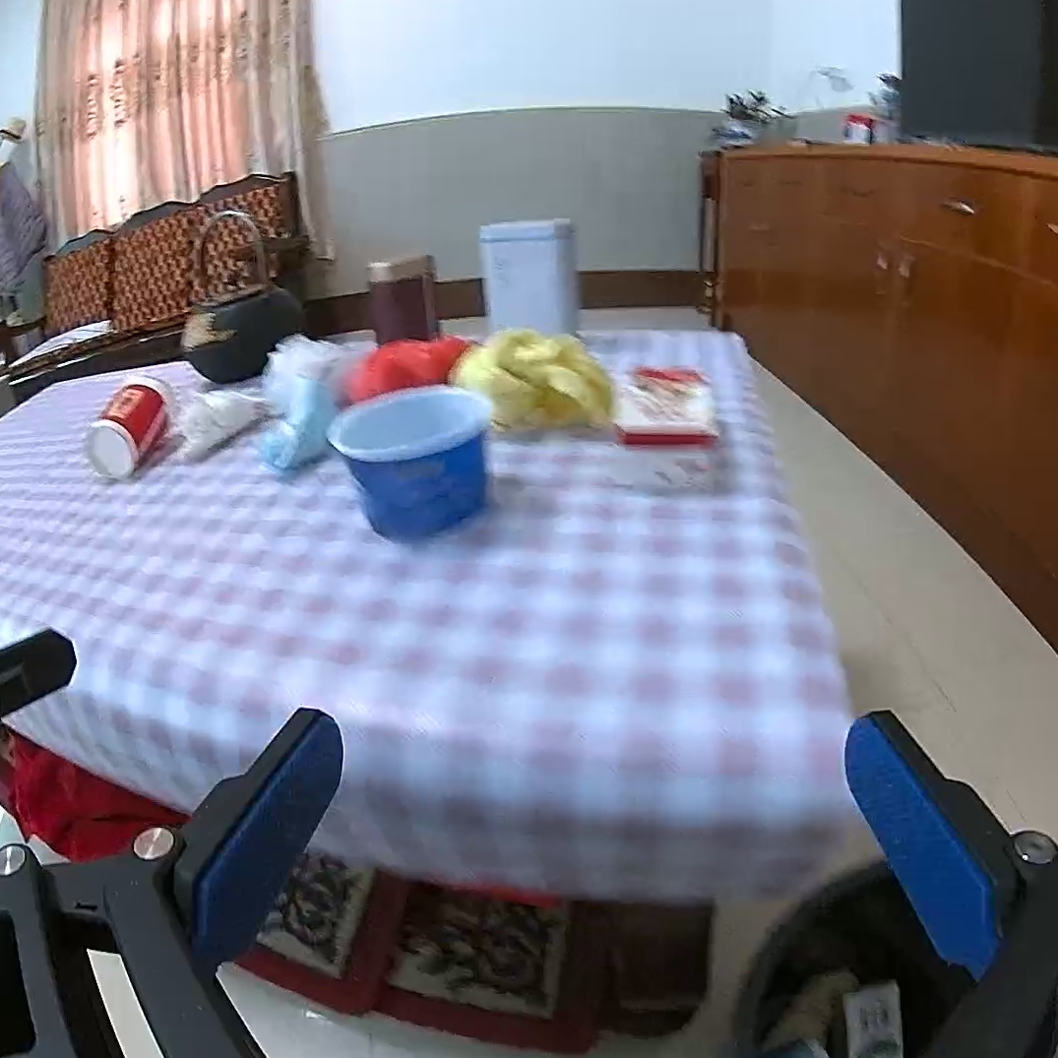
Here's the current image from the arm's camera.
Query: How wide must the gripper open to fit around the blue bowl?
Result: 0.066 meters.
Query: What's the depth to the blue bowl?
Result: 0.258 meters.
